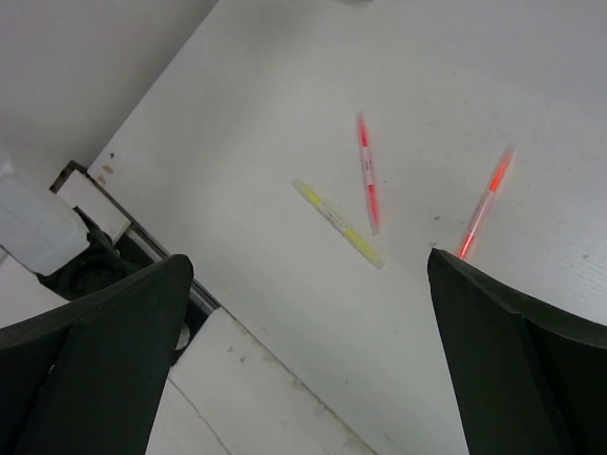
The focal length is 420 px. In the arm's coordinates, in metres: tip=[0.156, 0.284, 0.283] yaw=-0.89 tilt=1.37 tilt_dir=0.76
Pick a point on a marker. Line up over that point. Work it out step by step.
Marker: at (325, 209)
Going straight down, the gripper lands at: (436, 354)
Gap right in the picture ≈ -0.100 m
Gap up in the picture ≈ 0.159 m
Picture right, in the arm's axes = (cos(yaw), sin(yaw)) = (cos(-0.89), sin(-0.89)) = (0.629, -0.777)
Picture up, in the arm's axes = (-sin(yaw), cos(yaw)) = (0.777, 0.629)
Move = gap right · picture right + gap up · picture up = -0.100 · (0.629, -0.777) + 0.159 · (0.777, 0.629) = (0.061, 0.178) m
New position = tip + move = (0.156, 0.284) + (0.061, 0.178) = (0.217, 0.462) m
Distance to move = √(0.061² + 0.178²) = 0.188 m
Lined up before moving (within 0.02 m)? 0.188 ≥ 0.02, so no
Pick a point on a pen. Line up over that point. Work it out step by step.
Pen: at (487, 199)
Going straight down, the gripper lands at: (436, 354)
Gap right in the picture ≈ 0.067 m
Gap up in the picture ≈ 0.134 m
Picture right, in the arm's axes = (cos(yaw), sin(yaw)) = (cos(-0.89), sin(-0.89)) = (0.629, -0.777)
Picture up, in the arm's axes = (-sin(yaw), cos(yaw)) = (0.777, 0.629)
Move = gap right · picture right + gap up · picture up = 0.067 · (0.629, -0.777) + 0.134 · (0.777, 0.629) = (0.146, 0.032) m
New position = tip + move = (0.156, 0.284) + (0.146, 0.032) = (0.302, 0.316) m
Distance to move = √(0.146² + 0.032²) = 0.149 m
Lined up before moving (within 0.02 m)? 0.149 ≥ 0.02, so no
